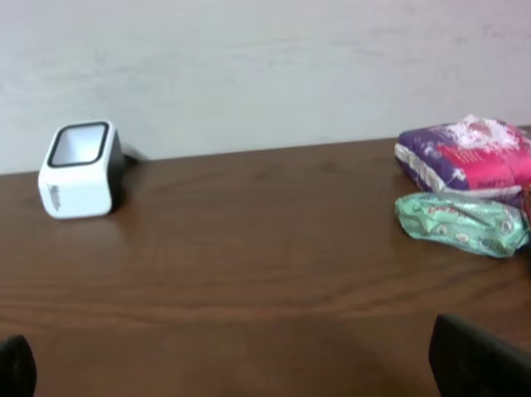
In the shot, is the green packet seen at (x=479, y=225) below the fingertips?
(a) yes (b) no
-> b
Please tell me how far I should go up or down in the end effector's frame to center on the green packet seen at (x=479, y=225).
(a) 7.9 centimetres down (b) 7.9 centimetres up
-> a
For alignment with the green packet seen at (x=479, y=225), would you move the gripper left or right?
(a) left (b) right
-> b
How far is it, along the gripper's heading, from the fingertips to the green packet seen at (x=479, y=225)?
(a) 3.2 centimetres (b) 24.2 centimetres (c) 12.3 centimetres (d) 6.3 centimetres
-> b
